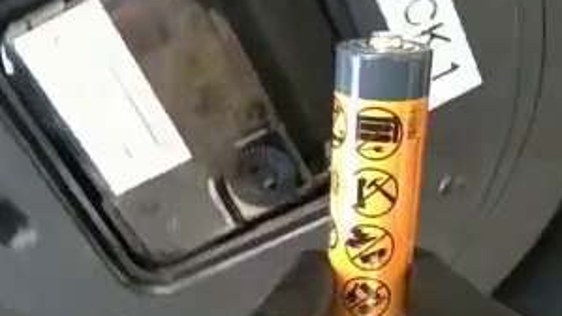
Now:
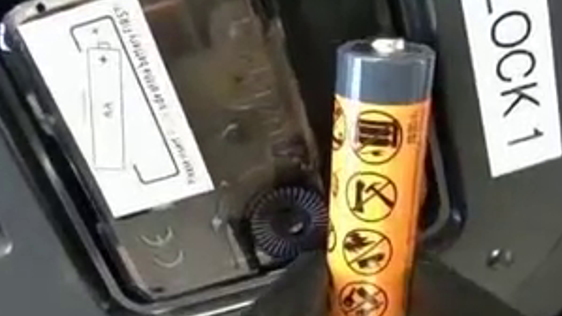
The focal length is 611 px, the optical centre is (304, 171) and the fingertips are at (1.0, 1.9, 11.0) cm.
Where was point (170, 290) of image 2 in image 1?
[172, 254]
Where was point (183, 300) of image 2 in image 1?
[184, 263]
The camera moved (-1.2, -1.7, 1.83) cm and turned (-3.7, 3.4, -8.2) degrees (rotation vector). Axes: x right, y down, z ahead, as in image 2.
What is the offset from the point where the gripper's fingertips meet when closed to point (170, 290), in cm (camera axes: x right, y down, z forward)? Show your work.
Same point in image 1: (172, 254)
Lens distortion: small
Without the rotation = (172, 254) rotated by (3.7, -3.4, 8.2) degrees = (127, 193)
Shift in y = 193 − 290 = -97 px
Pixels from centre = 193 − 171 = 22 px
Depth = (focal length × move down − pixels from centre × move ahead) ÷ shift = (611 × (-1.7) − 22 × 1.83) ÷ (-97) = (-1038.7 − 40.26) ÷ (-97) = -1078.96 ÷ (-97) = 11.1 cm
Right of the camera = (x − centre x) × depth ÷ focal length = (170 − 304) × 11.1 ÷ 611 = -2.4 cm
Down from the camera = (y − centre y) × depth ÷ focal length = (290 − 171) × 11.1 ÷ 611 = 2.2 cm
Offset = (right, down, depth) − fingertips = (-2.4, 2.2, 11.1) − (1.0, 1.9, 11.0) = (-3.4, 0.3, 0.1) cm
Would closing now pinch that exact spot? maybe
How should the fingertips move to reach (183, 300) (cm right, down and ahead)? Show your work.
Same point in image 1: (184, 263)
Lens distortion: small
Without the rotation = (184, 263) rotated by (3.7, -3.4, 8.2) degrees = (138, 203)
Shift in y = 203 − 300 = -97 px
Pixels from centre = 203 − 171 = 32 px
Depth = (focal length × move down − pixels from centre × move ahead) ÷ shift = (611 × (-1.7) − 32 × 1.83) ÷ (-97) = (-1038.7 − 58.56) ÷ (-97) = -1097.26 ÷ (-97) = 11.3 cm
Right of the camera = (x − centre x) × depth ÷ focal length = (183 − 304) × 11.3 ÷ 611 = -2.2 cm
Down from the camera = (y − centre y) × depth ÷ focal length = (300 − 171) × 11.3 ÷ 611 = 2.4 cm
Offset = (right, down, depth) − fingertips = (-2.2, 2.4, 11.3) − (1.0, 1.9, 11.0) = (-3.2, 0.5, 0.3) cm
Would closing now pinch that exact spot? maybe
